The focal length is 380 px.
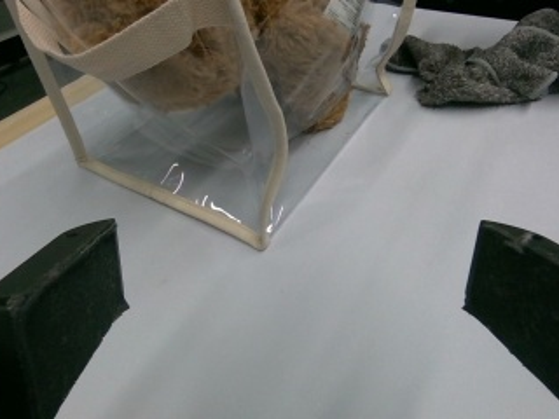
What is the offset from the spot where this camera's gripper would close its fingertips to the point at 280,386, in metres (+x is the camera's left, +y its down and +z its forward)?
(0.004, 0.092, 0.099)

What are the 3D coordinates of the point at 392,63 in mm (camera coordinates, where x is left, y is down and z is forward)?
(-131, -170, 449)

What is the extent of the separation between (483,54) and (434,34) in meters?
0.129

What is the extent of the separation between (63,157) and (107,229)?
1.062ft

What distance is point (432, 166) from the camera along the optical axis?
1.096 feet

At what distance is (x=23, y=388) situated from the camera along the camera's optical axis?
59 mm

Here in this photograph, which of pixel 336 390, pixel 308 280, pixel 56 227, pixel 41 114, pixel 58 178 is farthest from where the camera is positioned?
pixel 41 114

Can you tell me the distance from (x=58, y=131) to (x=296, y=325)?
32.4 centimetres

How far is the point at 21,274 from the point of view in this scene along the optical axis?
65 millimetres

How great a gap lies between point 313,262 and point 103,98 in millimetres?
324

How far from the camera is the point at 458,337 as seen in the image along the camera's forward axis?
0.230 meters

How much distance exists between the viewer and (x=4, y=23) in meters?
1.808

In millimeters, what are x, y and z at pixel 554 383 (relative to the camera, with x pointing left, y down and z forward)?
(-50, 32, 71)

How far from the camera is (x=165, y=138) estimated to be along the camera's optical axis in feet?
1.211

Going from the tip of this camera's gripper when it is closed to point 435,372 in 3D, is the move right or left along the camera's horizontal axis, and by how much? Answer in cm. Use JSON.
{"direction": "right", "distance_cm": 8.4}

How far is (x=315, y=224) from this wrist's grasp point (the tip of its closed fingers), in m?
0.181

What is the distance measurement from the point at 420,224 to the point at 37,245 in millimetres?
294

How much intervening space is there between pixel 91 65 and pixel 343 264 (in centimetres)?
19.5

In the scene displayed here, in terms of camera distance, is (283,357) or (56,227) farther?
(56,227)

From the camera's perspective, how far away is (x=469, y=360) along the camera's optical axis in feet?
0.726

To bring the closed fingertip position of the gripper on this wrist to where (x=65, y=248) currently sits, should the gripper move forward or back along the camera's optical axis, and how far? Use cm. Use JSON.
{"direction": "back", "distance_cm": 3.9}

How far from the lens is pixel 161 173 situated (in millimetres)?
337

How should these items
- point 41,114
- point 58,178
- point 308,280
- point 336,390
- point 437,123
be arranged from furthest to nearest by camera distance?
1. point 41,114
2. point 437,123
3. point 58,178
4. point 308,280
5. point 336,390

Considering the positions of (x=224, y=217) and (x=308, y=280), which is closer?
(x=308, y=280)

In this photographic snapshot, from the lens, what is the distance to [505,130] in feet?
1.202

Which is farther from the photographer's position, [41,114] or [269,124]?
[41,114]

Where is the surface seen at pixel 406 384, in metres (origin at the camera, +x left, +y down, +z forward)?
(-0.070, 0.097, 0.213)
